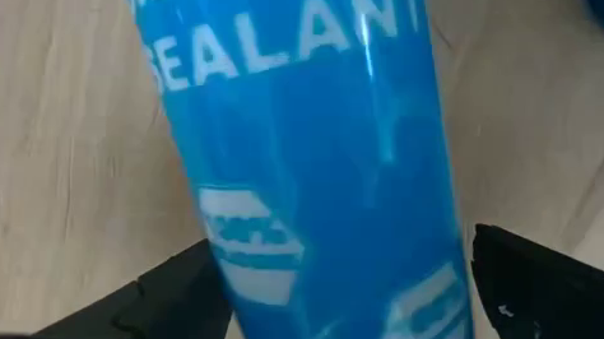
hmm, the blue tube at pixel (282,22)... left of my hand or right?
Left.
